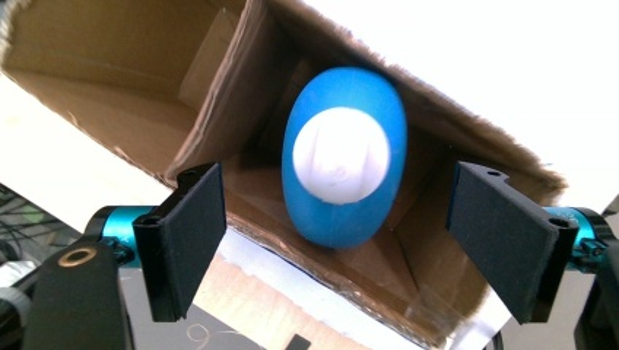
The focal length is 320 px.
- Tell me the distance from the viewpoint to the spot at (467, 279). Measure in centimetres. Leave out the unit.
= 15.6
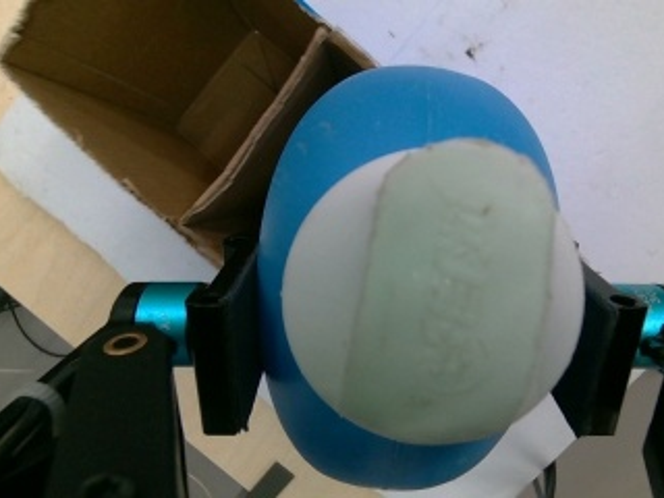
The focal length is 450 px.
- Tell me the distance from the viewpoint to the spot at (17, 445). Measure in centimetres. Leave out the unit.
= 6.3
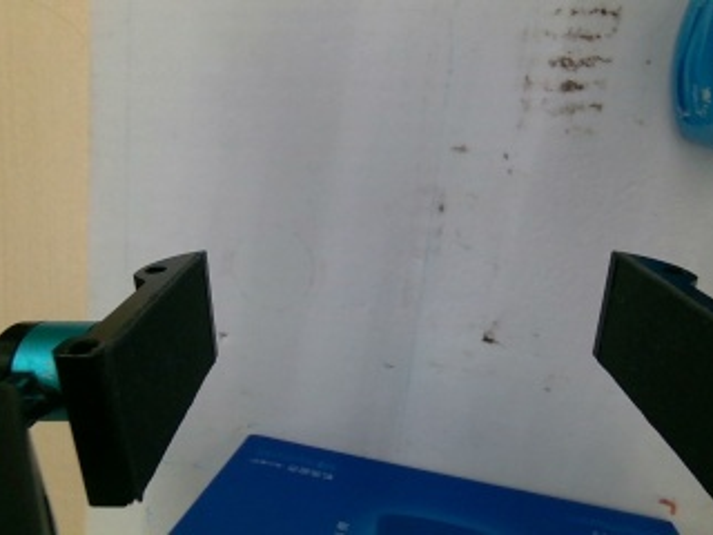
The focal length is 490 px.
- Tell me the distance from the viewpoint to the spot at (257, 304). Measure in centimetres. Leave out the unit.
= 28.4
